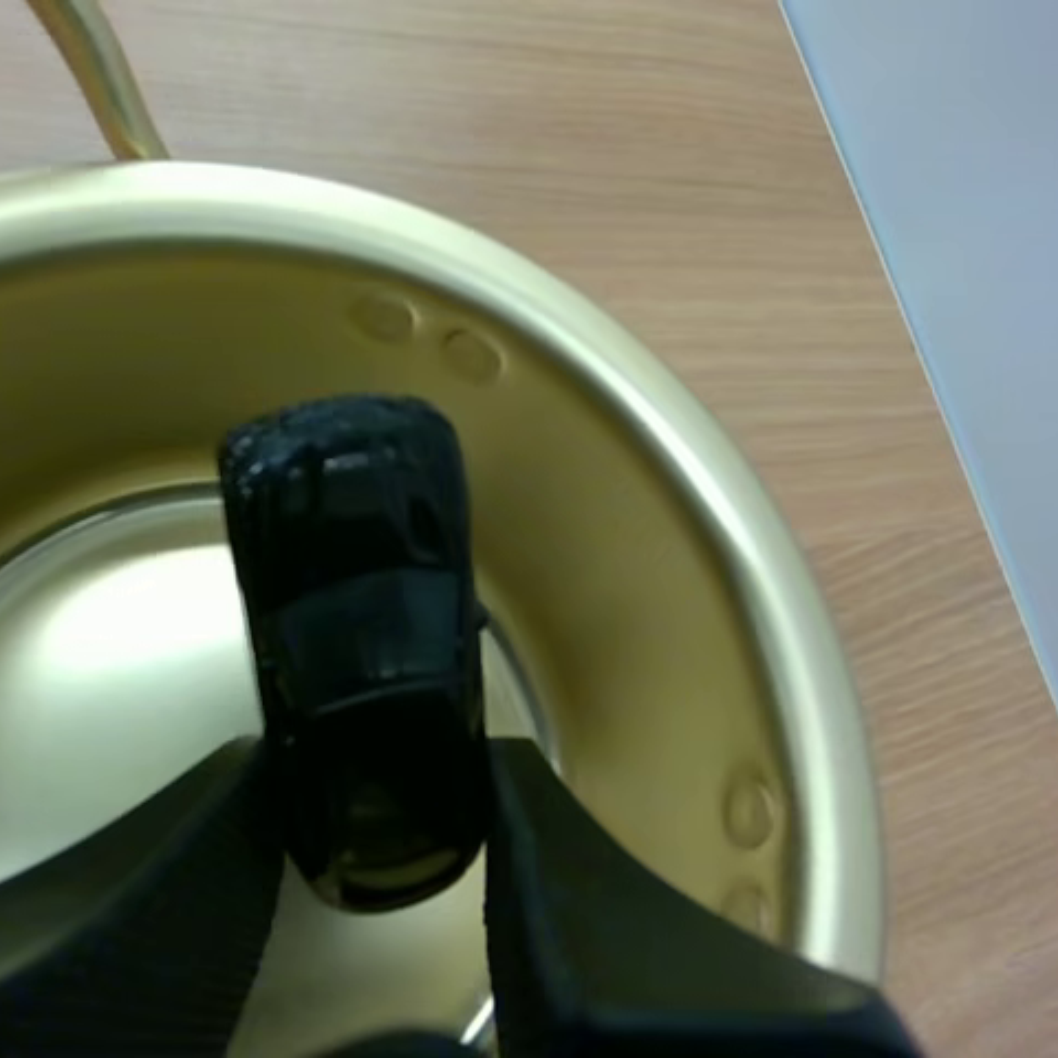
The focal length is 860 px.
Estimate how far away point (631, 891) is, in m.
0.070
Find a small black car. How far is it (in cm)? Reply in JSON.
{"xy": [358, 620], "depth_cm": 9.7}
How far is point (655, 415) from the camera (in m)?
0.125
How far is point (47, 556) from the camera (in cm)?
15.7
